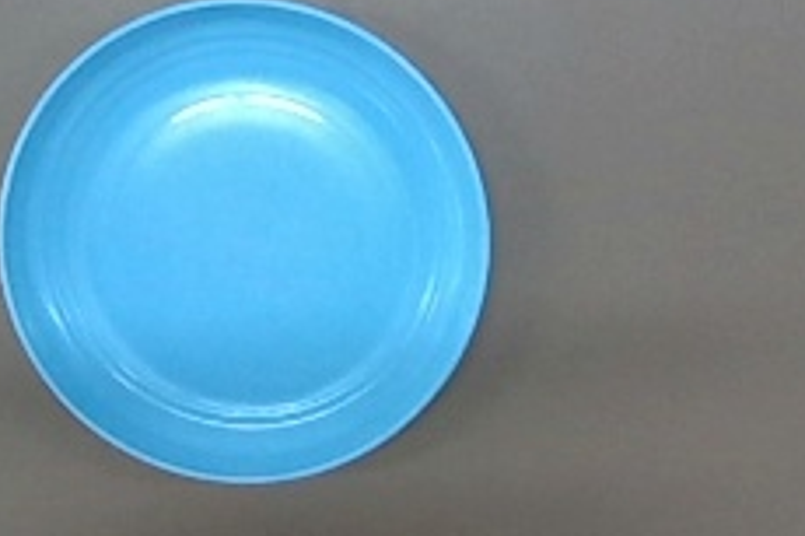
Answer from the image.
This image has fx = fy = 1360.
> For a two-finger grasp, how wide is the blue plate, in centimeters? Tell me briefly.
19.9 cm or so.
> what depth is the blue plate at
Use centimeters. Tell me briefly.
Approximately 56.7 cm.
